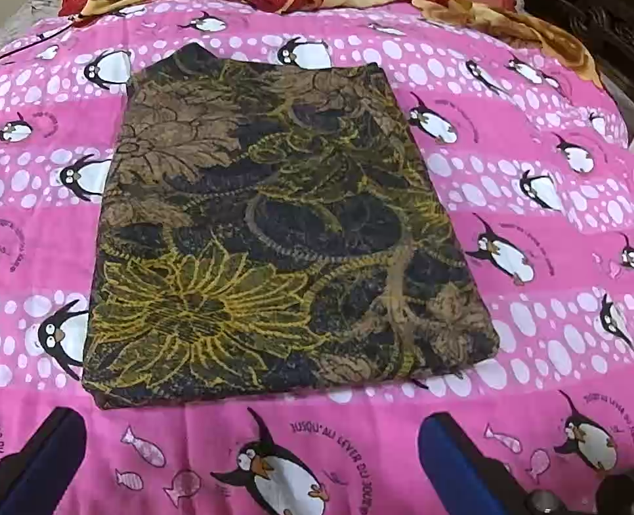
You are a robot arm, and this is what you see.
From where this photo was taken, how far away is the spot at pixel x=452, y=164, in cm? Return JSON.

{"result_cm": 31.9}

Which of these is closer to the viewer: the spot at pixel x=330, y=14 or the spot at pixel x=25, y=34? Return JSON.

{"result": "spot at pixel x=330, y=14"}

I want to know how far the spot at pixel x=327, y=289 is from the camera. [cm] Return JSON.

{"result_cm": 20.3}

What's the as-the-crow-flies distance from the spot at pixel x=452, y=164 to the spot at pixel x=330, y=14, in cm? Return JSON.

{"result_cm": 25.2}

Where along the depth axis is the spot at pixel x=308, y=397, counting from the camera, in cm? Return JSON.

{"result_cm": 19.7}

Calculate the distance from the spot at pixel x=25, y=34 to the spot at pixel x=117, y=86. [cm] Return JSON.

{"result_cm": 44.1}

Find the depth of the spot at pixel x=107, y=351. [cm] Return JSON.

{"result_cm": 17.0}

